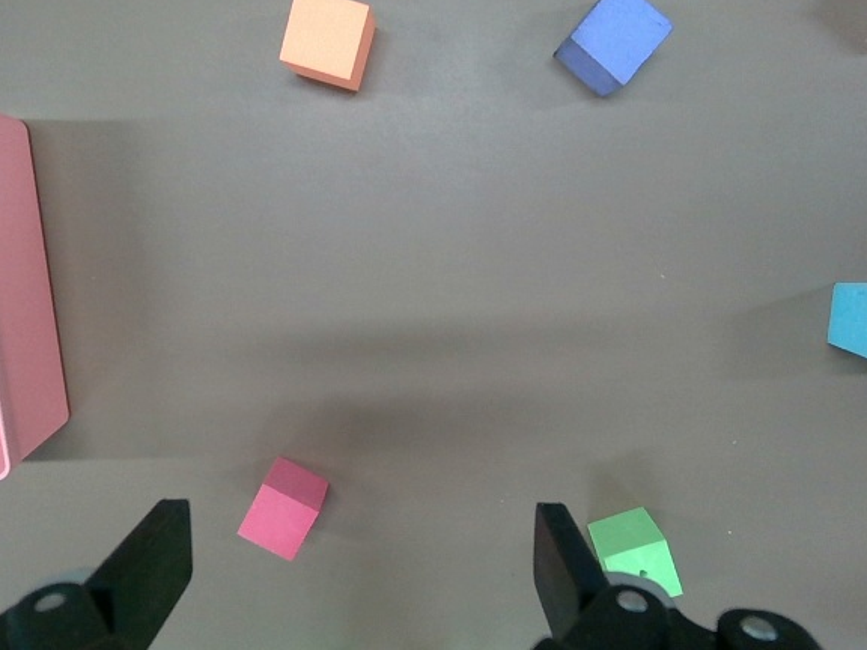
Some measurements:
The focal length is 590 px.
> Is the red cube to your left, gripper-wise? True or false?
True
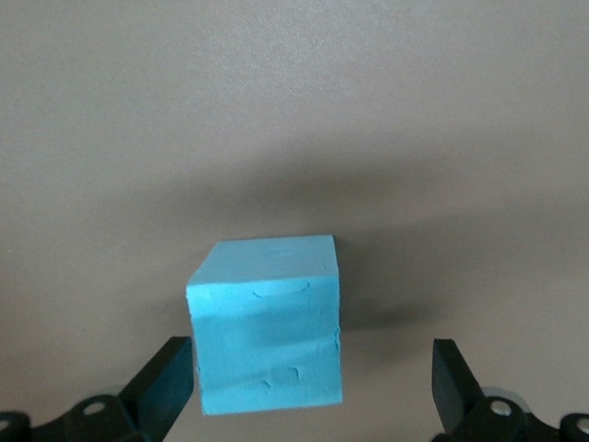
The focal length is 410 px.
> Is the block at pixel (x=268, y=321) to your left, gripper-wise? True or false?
True
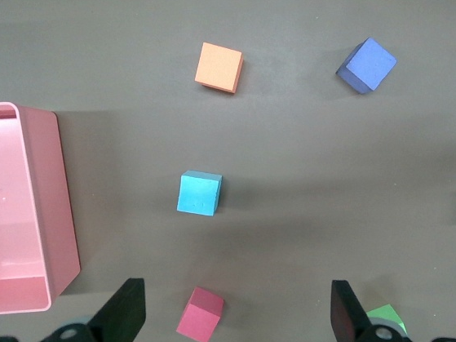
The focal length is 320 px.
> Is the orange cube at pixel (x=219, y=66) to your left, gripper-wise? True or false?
True
